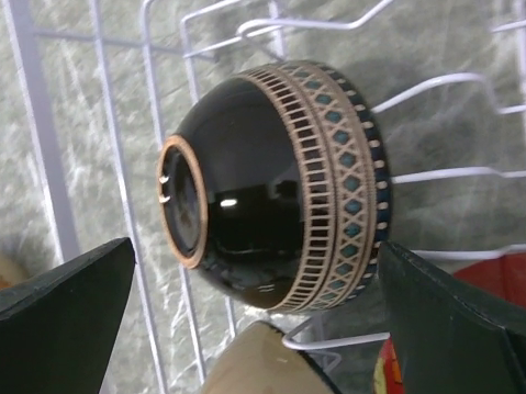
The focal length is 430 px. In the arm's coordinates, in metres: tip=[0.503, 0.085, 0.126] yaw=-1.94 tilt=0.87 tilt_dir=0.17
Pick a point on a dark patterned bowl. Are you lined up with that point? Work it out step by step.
Dark patterned bowl: pixel (276, 189)
Going straight down, the gripper lands at: (255, 249)
Gap right in the picture ≈ 0.008 m
Gap up in the picture ≈ 0.021 m
Picture right, in the arm's axes = (cos(yaw), sin(yaw)) = (cos(-1.94), sin(-1.94)) = (-0.361, -0.933)
Picture up, in the arm's axes = (-sin(yaw), cos(yaw)) = (0.933, -0.361)
Move = gap right · picture right + gap up · picture up = 0.008 · (-0.361, -0.933) + 0.021 · (0.933, -0.361) = (0.017, -0.015) m
New position = tip + move = (0.503, 0.085) + (0.017, -0.015) = (0.520, 0.070) m
Length of the move = √(0.017² + (-0.015)²) = 0.023 m
Lined up (within 0.02 m)? 0.023 ≥ 0.02, so no
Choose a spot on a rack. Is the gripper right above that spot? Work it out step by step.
Rack: pixel (266, 34)
Going straight down, the gripper lands at: (255, 249)
Gap right in the picture ≈ -0.059 m, ignoring height (the point only appears right of the landing spot because of the viewpoint)
Gap up in the picture ≈ 0.095 m
Picture right, in the arm's axes = (cos(yaw), sin(yaw)) = (cos(-1.94), sin(-1.94)) = (-0.361, -0.933)
Picture up, in the arm's axes = (-sin(yaw), cos(yaw)) = (0.933, -0.361)
Move = gap right · picture right + gap up · picture up = -0.059 · (-0.361, -0.933) + 0.095 · (0.933, -0.361) = (0.110, 0.021) m
New position = tip + move = (0.503, 0.085) + (0.110, 0.021) = (0.613, 0.106) m
Length of the move = √(0.110² + 0.021²) = 0.112 m
Lined up (within 0.02 m)? 0.112 ≥ 0.02, so no
